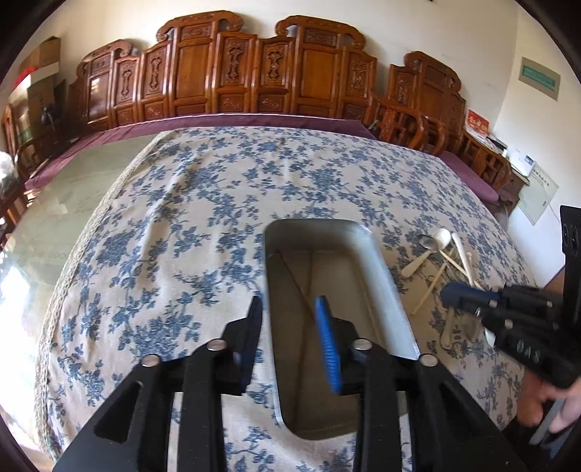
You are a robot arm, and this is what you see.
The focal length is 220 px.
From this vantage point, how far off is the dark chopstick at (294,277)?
25.5 centimetres
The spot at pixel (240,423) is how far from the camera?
14.4 centimetres
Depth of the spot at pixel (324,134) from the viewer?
59.6 centimetres
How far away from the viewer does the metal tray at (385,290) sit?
21.0 centimetres
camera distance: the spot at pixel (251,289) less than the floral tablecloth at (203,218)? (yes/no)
Yes
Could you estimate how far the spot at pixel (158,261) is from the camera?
24.4 centimetres
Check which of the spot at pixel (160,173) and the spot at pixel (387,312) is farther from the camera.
The spot at pixel (160,173)
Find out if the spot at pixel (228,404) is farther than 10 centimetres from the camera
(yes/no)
Yes
